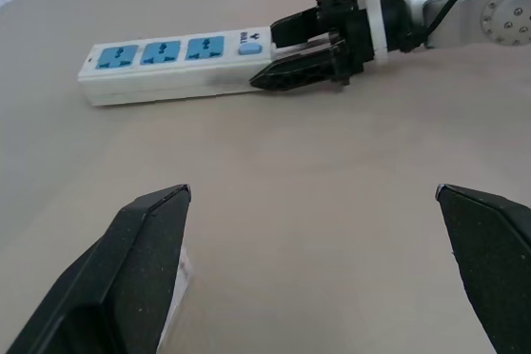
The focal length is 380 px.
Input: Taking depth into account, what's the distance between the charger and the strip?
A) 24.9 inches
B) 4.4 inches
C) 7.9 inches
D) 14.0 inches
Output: C
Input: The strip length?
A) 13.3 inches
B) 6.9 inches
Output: B
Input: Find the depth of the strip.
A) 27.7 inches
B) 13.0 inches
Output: B
